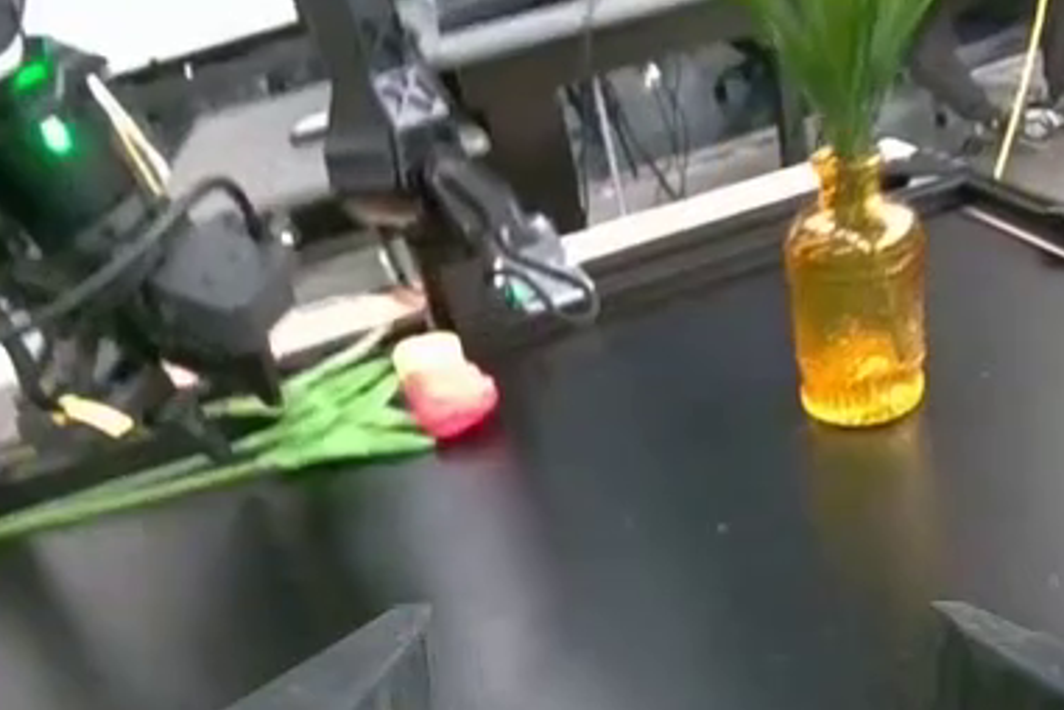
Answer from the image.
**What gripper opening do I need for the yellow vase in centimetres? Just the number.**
6.1

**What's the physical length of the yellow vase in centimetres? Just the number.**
12.8

